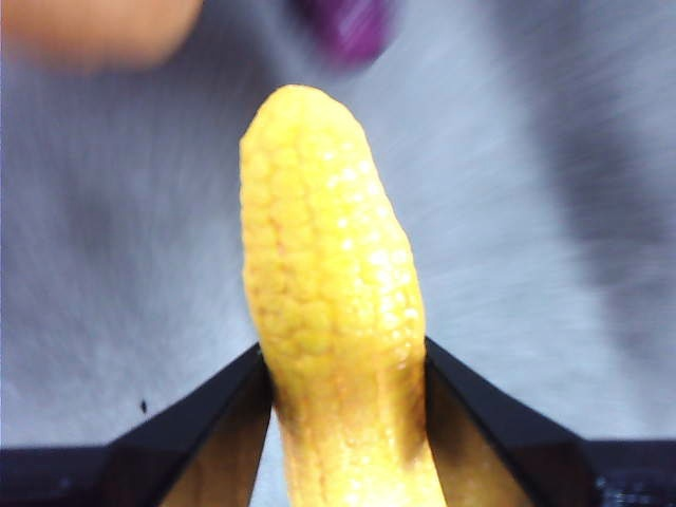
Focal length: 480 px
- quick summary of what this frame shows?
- A yellow ear of corn between two dark gripper fingers over a grey surface, with a blurry purple object and a blurry orange object near the top.
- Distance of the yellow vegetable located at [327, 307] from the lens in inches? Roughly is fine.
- ~4 inches
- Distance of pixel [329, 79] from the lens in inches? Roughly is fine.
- ~8 inches
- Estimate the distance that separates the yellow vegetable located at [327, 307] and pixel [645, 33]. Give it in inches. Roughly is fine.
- ~11 inches
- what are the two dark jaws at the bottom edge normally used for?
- They are used to grip and hold objects.
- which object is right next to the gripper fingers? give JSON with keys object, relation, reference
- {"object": "yellow corn", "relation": "next to", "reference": "gripper fingers"}
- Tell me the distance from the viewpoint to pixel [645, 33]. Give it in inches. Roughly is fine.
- ~11 inches
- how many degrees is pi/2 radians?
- 90 degrees
